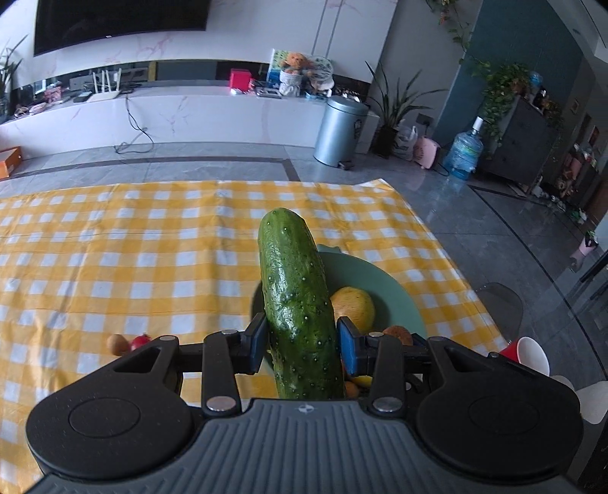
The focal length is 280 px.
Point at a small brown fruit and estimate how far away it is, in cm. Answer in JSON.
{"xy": [117, 344], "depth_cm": 25.4}
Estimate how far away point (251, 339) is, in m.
0.111
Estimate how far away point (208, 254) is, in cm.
40.3
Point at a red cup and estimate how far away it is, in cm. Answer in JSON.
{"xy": [526, 352], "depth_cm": 30.0}
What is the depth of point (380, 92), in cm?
179.7
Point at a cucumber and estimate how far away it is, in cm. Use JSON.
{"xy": [296, 304], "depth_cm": 13.2}
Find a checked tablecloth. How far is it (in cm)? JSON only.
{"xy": [114, 247], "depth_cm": 37.0}
